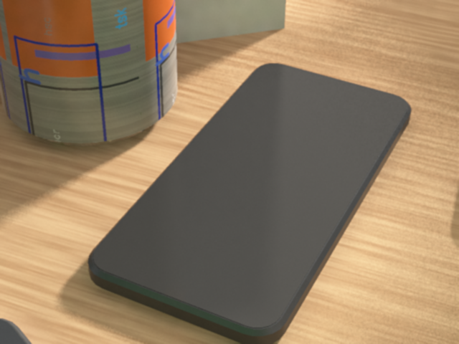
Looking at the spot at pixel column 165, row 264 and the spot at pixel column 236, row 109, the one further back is the spot at pixel column 236, row 109.
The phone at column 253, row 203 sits 32.4 cm from the camera.
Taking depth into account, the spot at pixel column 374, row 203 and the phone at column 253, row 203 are 4.8 cm apart.
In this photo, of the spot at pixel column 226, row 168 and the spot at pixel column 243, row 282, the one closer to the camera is the spot at pixel column 243, row 282.
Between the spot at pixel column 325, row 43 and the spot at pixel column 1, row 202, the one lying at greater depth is the spot at pixel column 325, row 43.
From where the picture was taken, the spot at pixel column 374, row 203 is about 33.8 cm away.
